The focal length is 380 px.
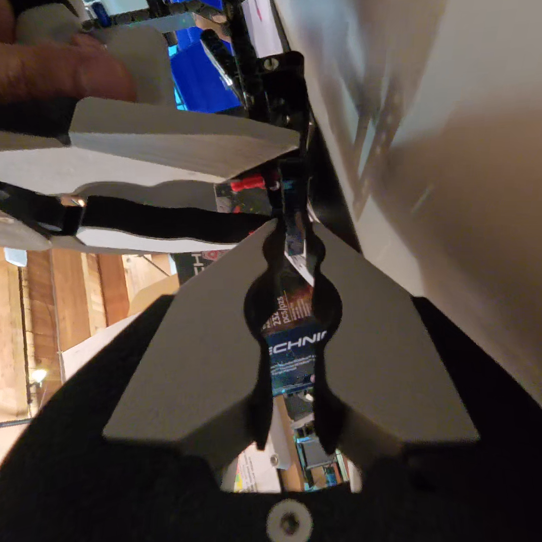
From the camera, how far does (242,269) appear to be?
0.107 metres

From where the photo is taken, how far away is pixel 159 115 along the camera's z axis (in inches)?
4.44

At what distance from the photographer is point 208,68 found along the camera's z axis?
1.577 ft

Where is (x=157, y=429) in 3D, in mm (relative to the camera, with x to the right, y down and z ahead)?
(-19, 27, 67)

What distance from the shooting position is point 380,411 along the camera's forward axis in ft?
0.223

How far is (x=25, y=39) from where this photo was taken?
6.24 inches

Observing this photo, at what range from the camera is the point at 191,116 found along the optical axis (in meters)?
0.114

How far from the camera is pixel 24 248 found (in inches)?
7.24

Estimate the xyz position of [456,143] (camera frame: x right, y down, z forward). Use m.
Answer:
(0.038, -0.026, 0.076)

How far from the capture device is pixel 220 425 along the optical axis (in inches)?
2.68

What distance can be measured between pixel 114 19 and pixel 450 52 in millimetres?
171

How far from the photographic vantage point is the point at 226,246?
178mm

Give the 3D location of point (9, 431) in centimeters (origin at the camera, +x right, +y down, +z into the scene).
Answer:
(-206.0, 127.3, 316.0)
